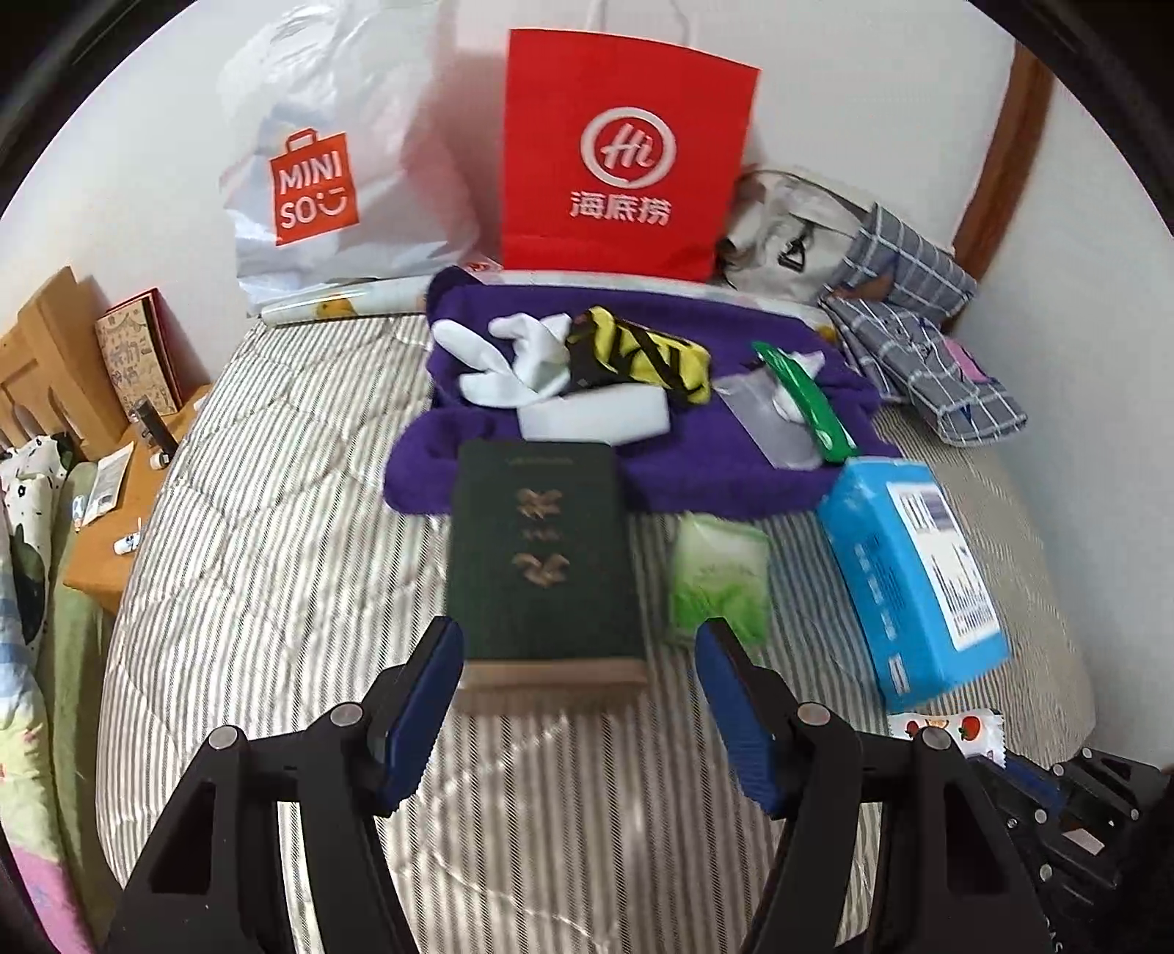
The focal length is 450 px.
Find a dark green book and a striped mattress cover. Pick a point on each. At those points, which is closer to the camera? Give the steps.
Dark green book: at (544, 604), depth ~ 16.9 cm
Striped mattress cover: at (279, 584), depth ~ 22.1 cm
Comparison: 16.9 < 22.1
Answer: dark green book
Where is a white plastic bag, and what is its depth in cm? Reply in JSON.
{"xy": [340, 183], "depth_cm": 26.0}
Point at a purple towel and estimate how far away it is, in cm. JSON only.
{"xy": [706, 468], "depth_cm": 25.5}
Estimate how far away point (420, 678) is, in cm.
8.8
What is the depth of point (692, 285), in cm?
38.7
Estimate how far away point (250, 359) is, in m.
0.328
